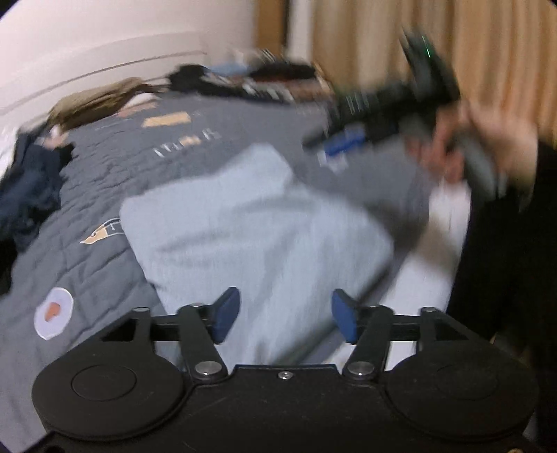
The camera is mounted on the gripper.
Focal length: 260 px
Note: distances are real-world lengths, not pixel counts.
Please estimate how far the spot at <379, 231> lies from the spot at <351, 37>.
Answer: 173.3cm
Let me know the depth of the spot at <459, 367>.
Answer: 5.1cm
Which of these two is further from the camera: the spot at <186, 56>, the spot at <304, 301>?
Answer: The spot at <186, 56>
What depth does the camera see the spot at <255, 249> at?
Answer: 25.8cm
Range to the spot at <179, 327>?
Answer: 8.2cm
